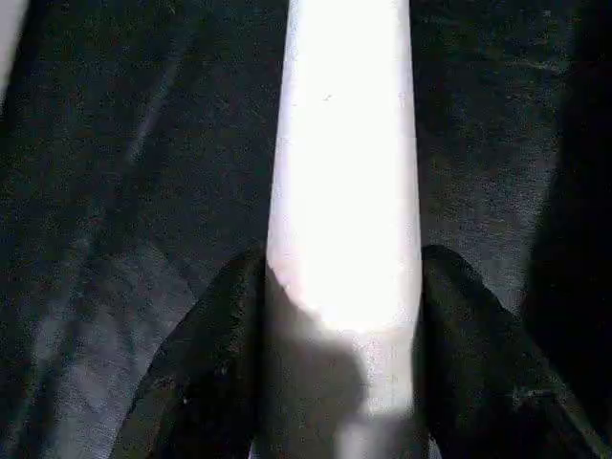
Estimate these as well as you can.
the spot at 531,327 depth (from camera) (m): 0.14
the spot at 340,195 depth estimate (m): 0.08
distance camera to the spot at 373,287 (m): 0.08
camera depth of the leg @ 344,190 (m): 0.08
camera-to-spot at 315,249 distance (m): 0.08
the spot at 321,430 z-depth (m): 0.07
